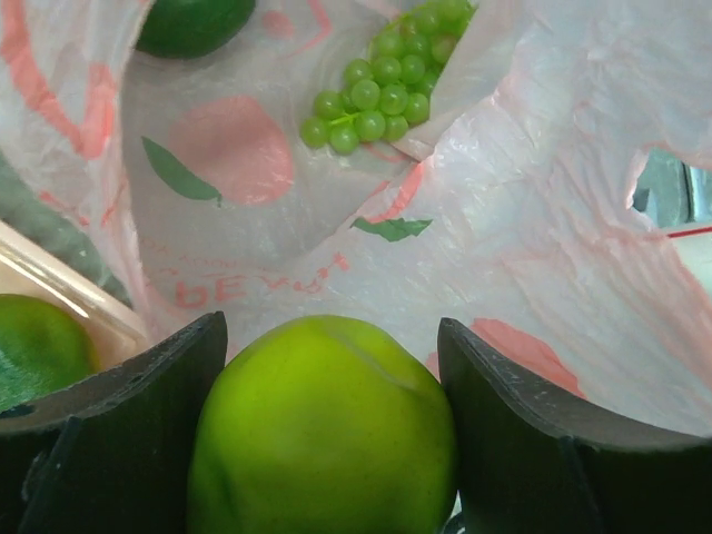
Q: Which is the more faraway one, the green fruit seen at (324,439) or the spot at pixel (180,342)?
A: The spot at pixel (180,342) lies farther out.
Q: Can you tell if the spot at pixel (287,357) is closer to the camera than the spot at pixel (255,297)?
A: Yes.
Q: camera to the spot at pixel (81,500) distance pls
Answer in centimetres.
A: That's 6.6 cm.
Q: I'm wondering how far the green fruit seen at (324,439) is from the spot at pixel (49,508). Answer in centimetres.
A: Somewhere around 4.7 cm.
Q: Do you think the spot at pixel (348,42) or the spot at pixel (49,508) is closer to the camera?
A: That would be the spot at pixel (49,508).
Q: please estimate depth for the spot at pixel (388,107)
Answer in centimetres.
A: Estimated at 31.2 cm.
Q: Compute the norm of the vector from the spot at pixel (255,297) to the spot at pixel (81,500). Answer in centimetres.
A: Around 21.9 cm.
